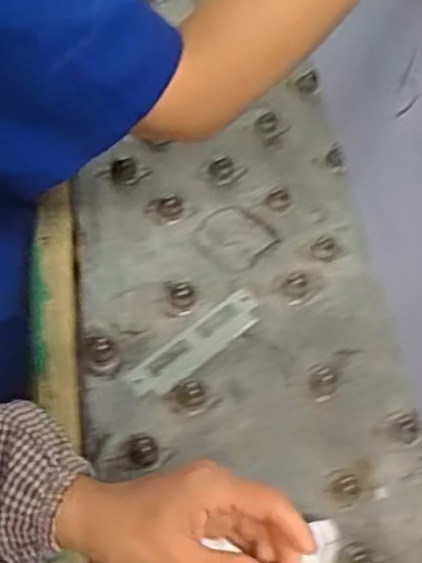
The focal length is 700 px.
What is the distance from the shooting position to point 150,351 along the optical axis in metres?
0.63

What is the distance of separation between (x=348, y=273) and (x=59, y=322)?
28.1 cm

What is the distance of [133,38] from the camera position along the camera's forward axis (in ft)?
1.43

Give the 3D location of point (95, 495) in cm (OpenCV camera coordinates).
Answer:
(-6.4, 11.8, 37.7)

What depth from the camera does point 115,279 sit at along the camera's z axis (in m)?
0.67

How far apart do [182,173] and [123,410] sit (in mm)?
267

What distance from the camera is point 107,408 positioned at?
0.60 m

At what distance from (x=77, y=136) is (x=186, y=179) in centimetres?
30.1

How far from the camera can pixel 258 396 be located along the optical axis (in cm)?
61.3

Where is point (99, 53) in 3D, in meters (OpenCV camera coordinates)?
(-0.066, -0.133, 0.421)

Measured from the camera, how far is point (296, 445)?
58.4 cm

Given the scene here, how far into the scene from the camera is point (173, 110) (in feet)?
1.51

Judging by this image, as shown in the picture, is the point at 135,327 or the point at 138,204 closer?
the point at 135,327

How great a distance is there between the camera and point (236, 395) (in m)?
0.61

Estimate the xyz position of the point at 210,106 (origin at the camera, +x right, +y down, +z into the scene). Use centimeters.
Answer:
(0.0, -11.6, 47.9)

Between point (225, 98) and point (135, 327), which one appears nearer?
point (225, 98)

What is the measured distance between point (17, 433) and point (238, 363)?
0.909 feet

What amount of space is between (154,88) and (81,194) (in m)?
0.28

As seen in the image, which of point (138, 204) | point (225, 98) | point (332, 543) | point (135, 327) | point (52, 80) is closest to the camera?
point (52, 80)

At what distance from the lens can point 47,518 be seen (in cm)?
37.3

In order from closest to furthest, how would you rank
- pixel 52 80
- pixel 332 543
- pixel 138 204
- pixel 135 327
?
pixel 52 80
pixel 332 543
pixel 135 327
pixel 138 204

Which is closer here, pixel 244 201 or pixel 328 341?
pixel 328 341

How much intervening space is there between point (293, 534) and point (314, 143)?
497 millimetres
